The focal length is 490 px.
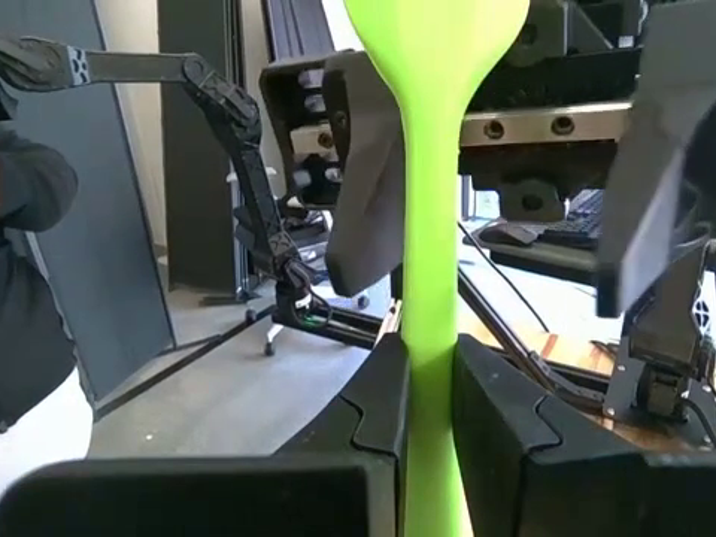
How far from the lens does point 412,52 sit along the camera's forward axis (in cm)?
9.0

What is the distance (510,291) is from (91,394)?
1943 millimetres

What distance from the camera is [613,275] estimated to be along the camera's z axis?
0.081 m

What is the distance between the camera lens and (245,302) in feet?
9.974

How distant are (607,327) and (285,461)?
918 mm

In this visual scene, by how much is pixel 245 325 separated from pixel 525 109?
269.5 cm

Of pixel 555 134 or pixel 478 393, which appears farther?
pixel 555 134

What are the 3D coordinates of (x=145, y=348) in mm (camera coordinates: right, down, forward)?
(-1051, 396, 2444)

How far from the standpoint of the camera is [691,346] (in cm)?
52.1

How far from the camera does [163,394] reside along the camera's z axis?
2192 millimetres

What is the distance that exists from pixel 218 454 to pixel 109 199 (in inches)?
48.88

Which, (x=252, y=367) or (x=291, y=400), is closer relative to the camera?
(x=291, y=400)

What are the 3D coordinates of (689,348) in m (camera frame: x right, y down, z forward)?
(0.376, 0.090, 0.523)

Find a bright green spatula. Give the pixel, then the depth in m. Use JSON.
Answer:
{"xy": [424, 178], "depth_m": 0.094}

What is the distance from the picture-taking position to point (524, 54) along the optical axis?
0.142m

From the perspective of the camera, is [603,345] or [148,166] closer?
[603,345]

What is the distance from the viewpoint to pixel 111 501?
0.036 meters

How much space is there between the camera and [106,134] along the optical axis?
2.202 meters
